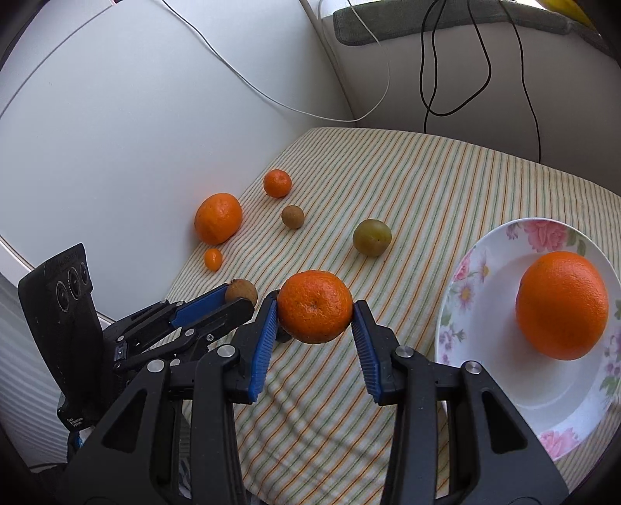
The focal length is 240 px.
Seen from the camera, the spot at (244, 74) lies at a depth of 28.7cm.
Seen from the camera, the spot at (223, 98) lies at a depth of 28.2cm.
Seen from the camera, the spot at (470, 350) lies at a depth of 11.4cm.
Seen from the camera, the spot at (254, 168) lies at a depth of 36.8cm.
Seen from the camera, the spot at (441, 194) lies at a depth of 20.8cm.
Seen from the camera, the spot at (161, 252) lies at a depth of 29.4cm.
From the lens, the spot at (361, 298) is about 18.7cm away.
